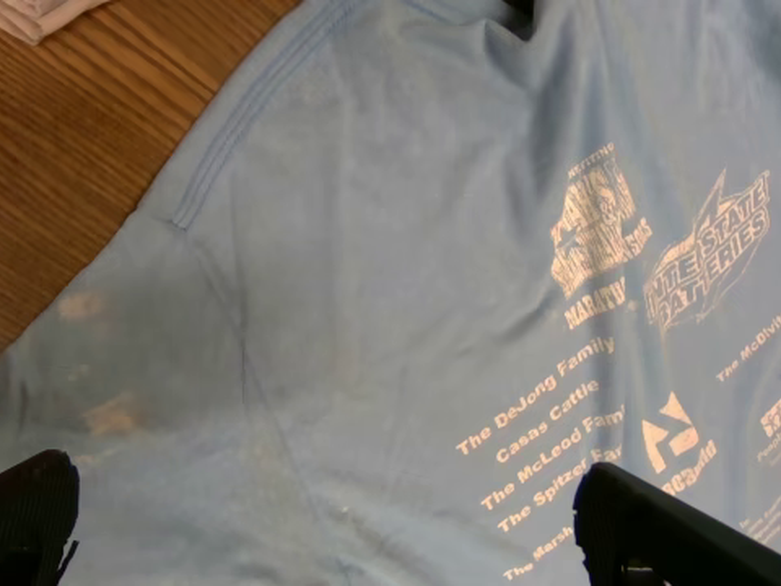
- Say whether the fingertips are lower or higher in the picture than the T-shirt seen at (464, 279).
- lower
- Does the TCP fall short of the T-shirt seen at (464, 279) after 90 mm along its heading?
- yes
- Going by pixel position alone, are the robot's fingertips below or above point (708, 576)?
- above
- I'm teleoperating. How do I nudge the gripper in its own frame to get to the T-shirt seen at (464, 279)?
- right: 70 mm; down: 41 mm; forward: 178 mm
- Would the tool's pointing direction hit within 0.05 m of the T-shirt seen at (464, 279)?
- no
